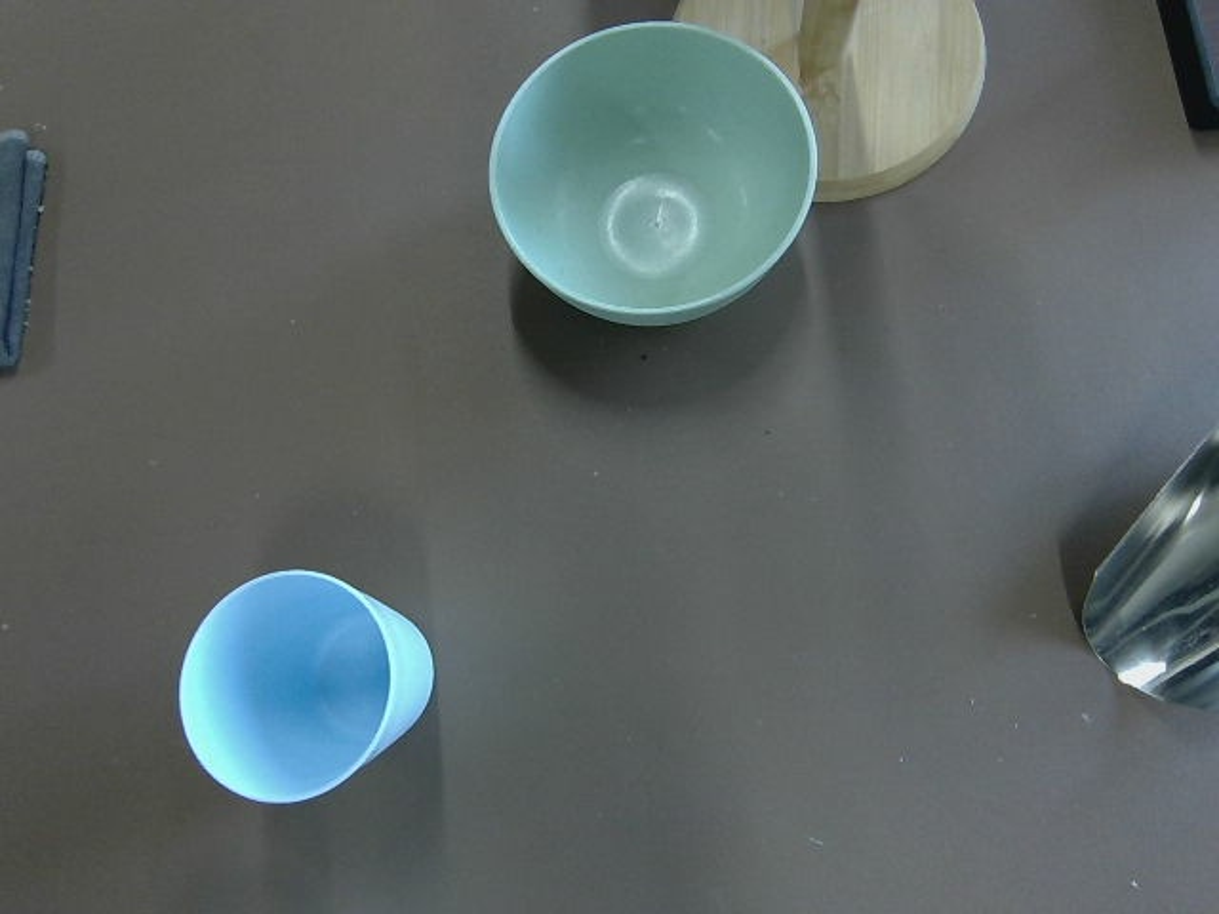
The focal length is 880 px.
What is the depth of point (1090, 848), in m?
0.341
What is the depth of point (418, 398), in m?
0.407
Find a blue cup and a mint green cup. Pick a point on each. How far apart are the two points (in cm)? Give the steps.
Blue cup: pixel (307, 675), depth ~ 37.7 cm
Mint green cup: pixel (654, 153), depth ~ 40.8 cm
Difference across the image ~ 27.8 cm
Depth difference = 40.8 - 37.7 = 3.1 cm
Total distance = sqrt(difference across the image**2 + depth difference**2) = sqrt(27.8**2 + 3.1**2) = 28.0 cm
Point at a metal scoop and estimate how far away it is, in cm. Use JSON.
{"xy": [1153, 598], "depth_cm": 34.0}
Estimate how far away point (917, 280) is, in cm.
39.9
